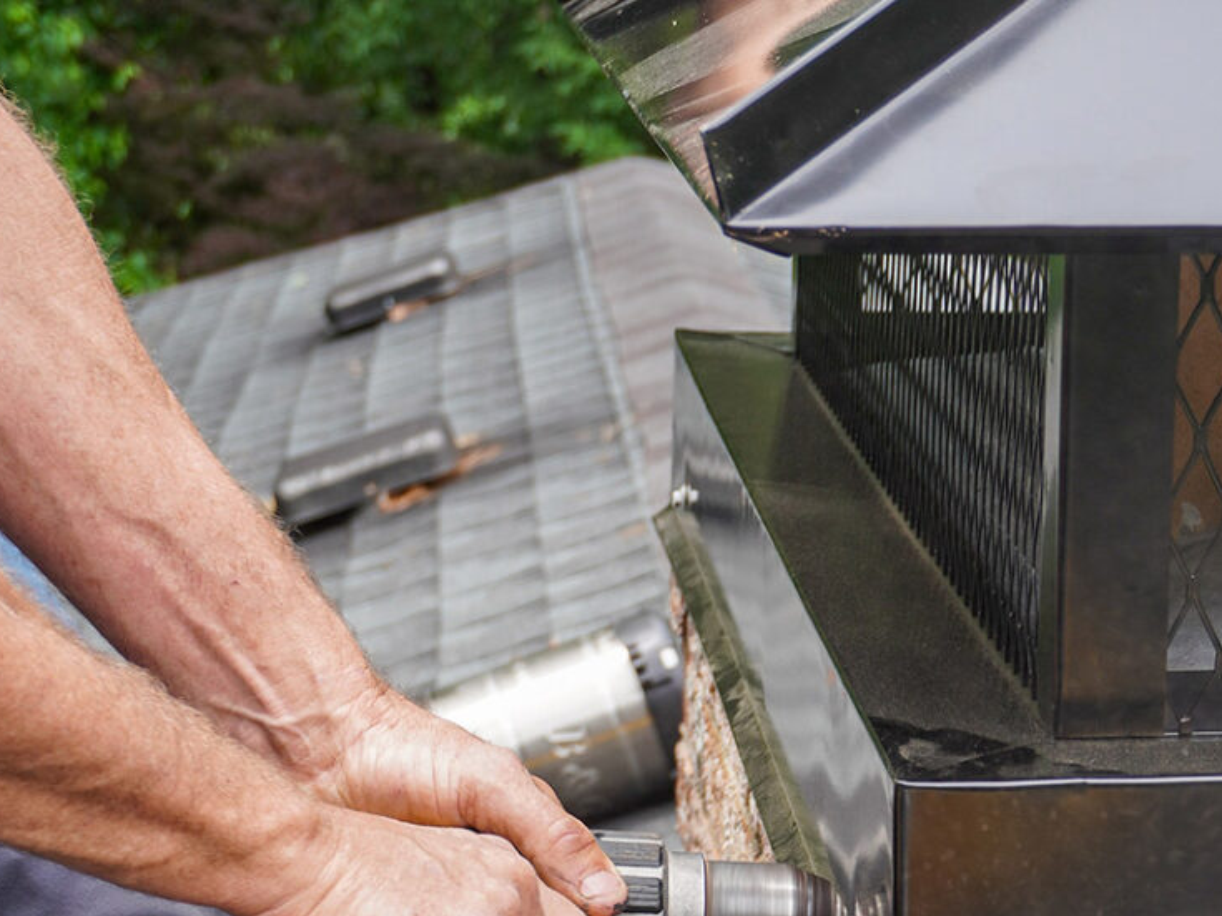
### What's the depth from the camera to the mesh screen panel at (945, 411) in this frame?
44.1 in

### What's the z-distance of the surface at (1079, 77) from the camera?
34.3 in

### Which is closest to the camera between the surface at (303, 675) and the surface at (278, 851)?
the surface at (278, 851)

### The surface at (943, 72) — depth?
34.3 in

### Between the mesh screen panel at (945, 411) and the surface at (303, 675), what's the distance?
11.1 in

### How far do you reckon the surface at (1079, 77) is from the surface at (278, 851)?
14.7 in

